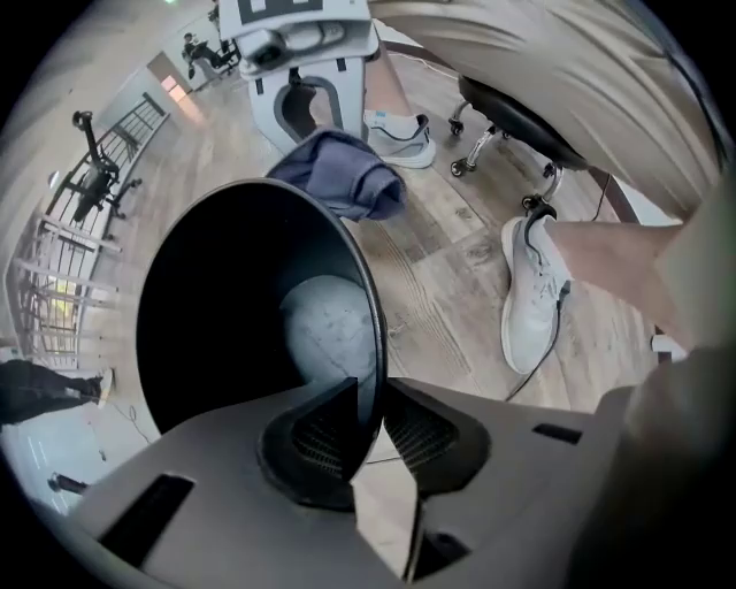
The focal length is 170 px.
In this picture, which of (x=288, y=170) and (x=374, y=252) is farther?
(x=374, y=252)

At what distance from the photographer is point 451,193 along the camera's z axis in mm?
344

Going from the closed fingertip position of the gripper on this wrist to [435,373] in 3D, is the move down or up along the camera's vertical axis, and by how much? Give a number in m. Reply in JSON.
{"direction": "down", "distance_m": 0.088}

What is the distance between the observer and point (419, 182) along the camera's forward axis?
35.6 cm

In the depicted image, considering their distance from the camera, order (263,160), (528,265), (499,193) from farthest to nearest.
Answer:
(263,160), (499,193), (528,265)

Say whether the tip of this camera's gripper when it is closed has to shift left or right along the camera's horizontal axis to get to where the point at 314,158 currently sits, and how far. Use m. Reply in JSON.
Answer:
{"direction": "left", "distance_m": 0.054}

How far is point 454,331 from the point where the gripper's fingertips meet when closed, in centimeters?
23.7

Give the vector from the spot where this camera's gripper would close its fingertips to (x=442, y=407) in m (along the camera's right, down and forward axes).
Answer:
(0.021, -0.007, -0.050)

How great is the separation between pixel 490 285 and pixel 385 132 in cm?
37.9

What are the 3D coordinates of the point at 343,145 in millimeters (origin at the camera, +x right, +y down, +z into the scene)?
(-21, -120, 114)

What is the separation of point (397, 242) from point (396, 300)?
0.118 metres

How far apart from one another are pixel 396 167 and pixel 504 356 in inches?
19.02

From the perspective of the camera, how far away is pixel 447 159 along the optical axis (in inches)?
14.28

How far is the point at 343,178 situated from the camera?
0.130 meters

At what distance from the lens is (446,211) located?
33.7 cm

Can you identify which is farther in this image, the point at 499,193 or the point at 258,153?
the point at 258,153

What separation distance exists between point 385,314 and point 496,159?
1.755ft

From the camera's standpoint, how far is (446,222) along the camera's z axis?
1.092 feet

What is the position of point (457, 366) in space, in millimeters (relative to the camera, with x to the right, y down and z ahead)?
(159, 131, 282)

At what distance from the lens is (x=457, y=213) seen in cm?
33.4

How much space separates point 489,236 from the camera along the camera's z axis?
0.319 metres

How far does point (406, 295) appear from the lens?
0.316 m

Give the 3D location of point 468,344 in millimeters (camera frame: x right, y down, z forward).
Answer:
(182, 93, 287)

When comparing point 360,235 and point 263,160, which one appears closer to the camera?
point 360,235

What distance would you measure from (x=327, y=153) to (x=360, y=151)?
0.027 m

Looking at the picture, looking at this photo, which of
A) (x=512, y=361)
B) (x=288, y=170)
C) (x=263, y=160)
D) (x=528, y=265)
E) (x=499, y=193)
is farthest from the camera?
(x=263, y=160)

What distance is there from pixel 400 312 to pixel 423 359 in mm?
95
